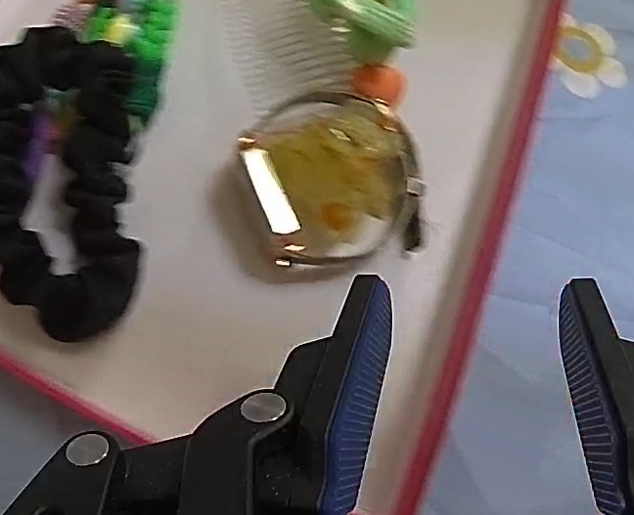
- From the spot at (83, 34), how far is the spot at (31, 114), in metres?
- They're about 0.040m apart.
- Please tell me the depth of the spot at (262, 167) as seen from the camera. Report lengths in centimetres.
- Estimated at 17.4cm.
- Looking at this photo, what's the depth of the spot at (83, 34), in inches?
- Roughly 7.5in from the viewpoint.
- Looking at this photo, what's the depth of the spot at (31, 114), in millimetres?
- Close to 168mm.
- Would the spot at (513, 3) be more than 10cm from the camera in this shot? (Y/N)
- Y
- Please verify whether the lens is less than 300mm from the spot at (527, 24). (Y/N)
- Y
